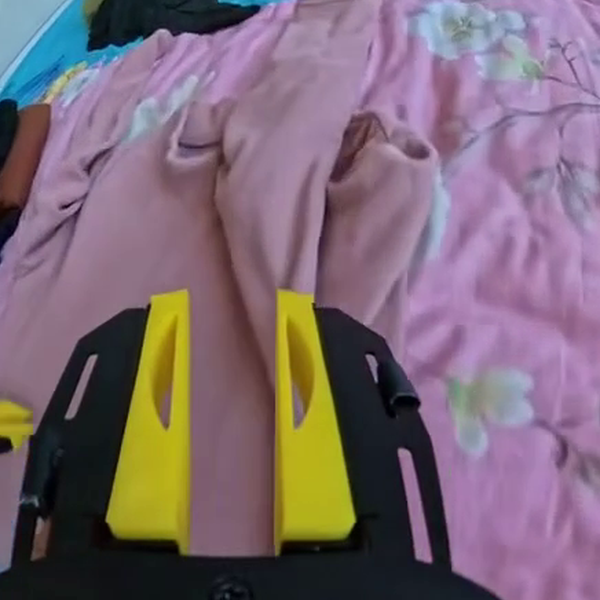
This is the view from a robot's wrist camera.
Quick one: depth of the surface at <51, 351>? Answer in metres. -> around 0.365 m
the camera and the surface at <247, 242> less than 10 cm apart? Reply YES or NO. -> NO
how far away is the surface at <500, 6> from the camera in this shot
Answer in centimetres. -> around 32.0 cm
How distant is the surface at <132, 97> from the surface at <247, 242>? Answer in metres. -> around 0.403 m
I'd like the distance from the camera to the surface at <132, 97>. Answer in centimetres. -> around 50.2 cm
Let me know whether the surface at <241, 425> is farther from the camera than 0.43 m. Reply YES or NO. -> NO
